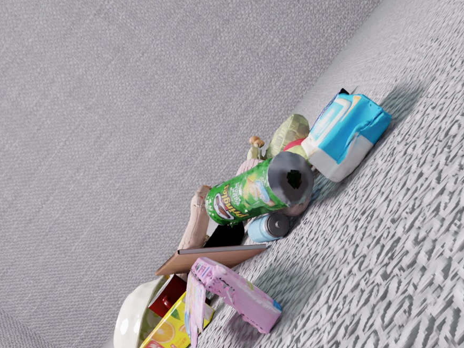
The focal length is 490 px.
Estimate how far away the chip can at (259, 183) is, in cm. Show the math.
Opposite edges: (207, 212), (311, 170)
Actual span across the view ≈ 16.4 cm
Apparent span = √((311 − 207)² + (212 − 170)²) = 112 px
Depth = focal length × actual span ÷ apparent span = 490 × 16.4 ÷ 112 = 71.7 cm
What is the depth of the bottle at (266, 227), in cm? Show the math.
Opposite edges: (247, 232), (290, 221)
Actual span across the view ≈ 6.9 cm
Apparent span = √((290 − 247)² + (232 − 221)²) = 44 px
Depth = focal length × actual span ÷ apparent span = 490 × 6.9 ÷ 44 = 76.8 cm
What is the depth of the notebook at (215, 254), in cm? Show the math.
Opposite edges: (155, 274), (268, 246)
Actual span across the view ≈ 19.7 cm
Apparent span = √((268 − 155)² + (274 − 246)²) = 116 px
Depth = focal length × actual span ÷ apparent span = 490 × 19.7 ÷ 116 = 83.2 cm
